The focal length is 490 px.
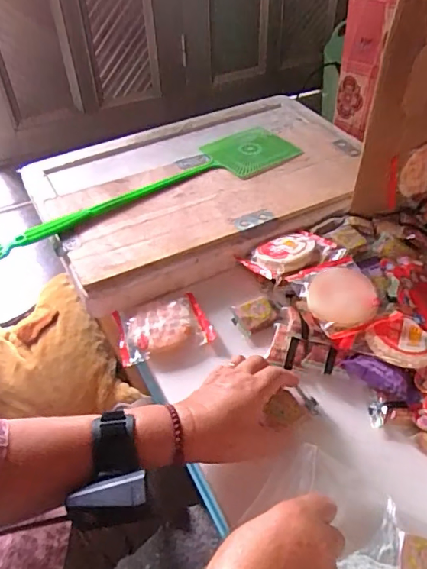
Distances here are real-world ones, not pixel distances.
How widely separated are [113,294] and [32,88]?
1.495 metres

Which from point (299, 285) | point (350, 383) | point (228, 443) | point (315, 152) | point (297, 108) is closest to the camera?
point (228, 443)

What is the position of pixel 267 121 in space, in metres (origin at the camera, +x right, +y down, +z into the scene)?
(0.103, -0.311, 0.931)

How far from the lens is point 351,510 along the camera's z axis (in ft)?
1.434

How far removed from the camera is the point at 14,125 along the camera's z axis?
1780 millimetres

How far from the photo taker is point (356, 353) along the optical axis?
0.531 meters

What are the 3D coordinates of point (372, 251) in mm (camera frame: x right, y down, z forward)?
(212, -44, 656)

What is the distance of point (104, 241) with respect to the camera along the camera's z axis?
672 millimetres

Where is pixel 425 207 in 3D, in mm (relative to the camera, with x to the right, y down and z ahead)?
(304, -111, 710)

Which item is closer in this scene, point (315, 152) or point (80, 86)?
point (315, 152)

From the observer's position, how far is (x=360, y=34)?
1.068 meters

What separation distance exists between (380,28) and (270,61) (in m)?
1.013

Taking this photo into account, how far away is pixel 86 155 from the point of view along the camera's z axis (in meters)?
0.874

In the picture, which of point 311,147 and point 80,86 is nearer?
point 311,147

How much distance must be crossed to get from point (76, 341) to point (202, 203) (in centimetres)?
27.3

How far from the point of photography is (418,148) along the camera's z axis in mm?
691

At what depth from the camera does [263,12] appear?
188.7 cm

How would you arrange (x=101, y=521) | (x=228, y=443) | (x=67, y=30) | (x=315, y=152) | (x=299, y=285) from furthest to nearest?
(x=67, y=30) → (x=315, y=152) → (x=299, y=285) → (x=228, y=443) → (x=101, y=521)

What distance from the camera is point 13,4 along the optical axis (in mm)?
1688

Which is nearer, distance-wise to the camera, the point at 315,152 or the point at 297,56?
the point at 315,152

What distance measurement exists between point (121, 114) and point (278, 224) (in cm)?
139.3

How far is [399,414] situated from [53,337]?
0.471 meters

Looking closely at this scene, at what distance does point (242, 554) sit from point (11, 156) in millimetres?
1833
